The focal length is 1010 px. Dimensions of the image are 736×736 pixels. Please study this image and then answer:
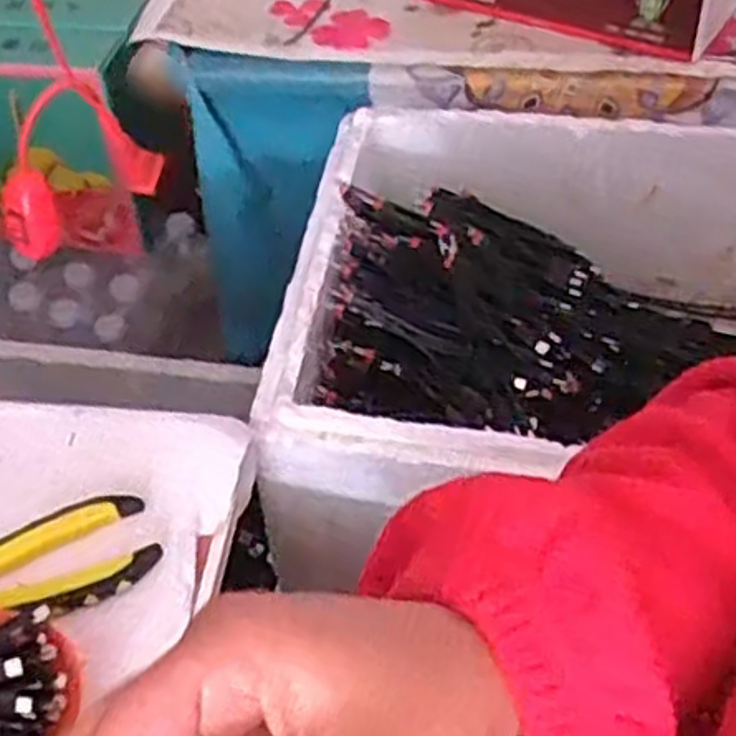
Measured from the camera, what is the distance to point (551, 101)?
76.9 cm

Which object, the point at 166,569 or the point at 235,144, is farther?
the point at 235,144

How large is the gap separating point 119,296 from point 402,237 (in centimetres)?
47.9

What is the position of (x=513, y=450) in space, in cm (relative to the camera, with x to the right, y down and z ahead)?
(8.1, 4.6, 57.9)

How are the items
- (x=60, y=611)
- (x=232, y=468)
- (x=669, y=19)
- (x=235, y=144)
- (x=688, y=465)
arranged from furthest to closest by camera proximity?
(x=235, y=144), (x=669, y=19), (x=232, y=468), (x=60, y=611), (x=688, y=465)

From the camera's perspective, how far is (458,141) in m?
0.80

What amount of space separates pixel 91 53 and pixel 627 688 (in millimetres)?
925

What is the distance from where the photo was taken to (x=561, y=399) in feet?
2.12

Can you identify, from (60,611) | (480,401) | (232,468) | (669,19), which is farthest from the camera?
(669,19)

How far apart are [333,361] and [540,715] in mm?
419

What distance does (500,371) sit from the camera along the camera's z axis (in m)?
0.64

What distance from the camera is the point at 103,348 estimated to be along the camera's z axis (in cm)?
102.6

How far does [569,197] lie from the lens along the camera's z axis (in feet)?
2.72

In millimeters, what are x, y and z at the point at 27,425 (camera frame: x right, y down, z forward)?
(-197, 34, 578)

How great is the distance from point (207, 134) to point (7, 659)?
1.682 feet

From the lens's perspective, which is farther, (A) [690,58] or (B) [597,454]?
(A) [690,58]

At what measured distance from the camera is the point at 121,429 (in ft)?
1.89

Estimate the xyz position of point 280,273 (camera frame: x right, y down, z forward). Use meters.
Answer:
(-0.081, -0.088, 0.932)

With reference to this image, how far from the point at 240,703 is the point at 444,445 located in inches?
13.53

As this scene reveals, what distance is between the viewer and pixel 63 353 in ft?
3.31

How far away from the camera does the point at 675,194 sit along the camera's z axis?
0.80m

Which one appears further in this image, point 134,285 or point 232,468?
point 134,285

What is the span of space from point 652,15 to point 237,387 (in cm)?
49.6
